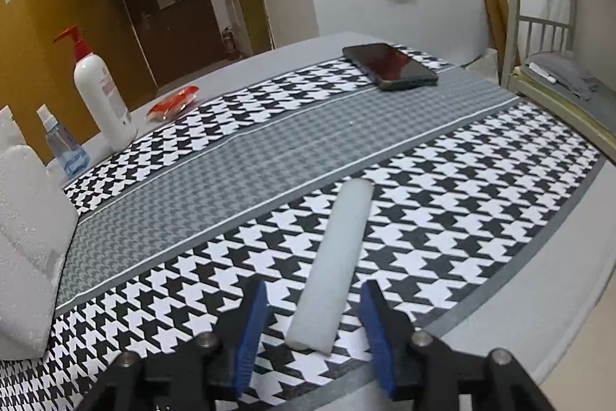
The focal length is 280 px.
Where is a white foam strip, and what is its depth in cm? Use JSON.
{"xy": [313, 329], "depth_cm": 12.5}
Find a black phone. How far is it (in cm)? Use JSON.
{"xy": [391, 70], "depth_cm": 29.4}
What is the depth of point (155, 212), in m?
0.214
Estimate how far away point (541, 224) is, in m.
0.143
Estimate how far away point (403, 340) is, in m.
0.075
